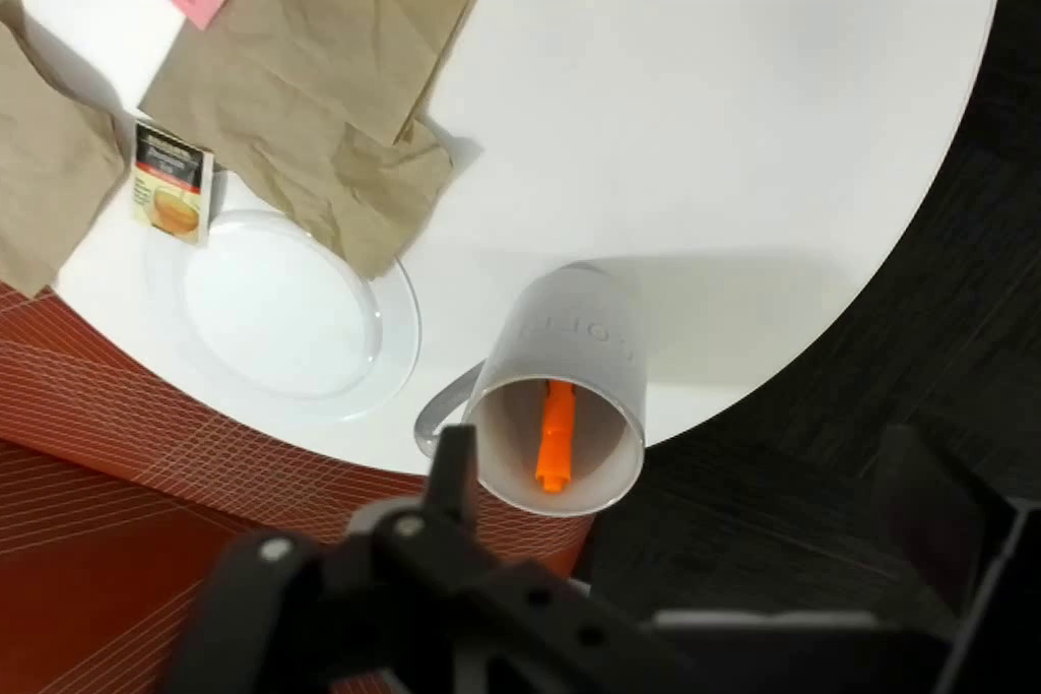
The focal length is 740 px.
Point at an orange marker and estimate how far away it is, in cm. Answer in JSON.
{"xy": [558, 402], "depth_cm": 40.2}
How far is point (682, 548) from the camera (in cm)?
162.1
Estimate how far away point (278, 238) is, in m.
0.452
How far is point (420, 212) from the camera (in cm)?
42.4
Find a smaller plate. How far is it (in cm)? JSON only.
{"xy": [297, 331], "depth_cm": 49.0}
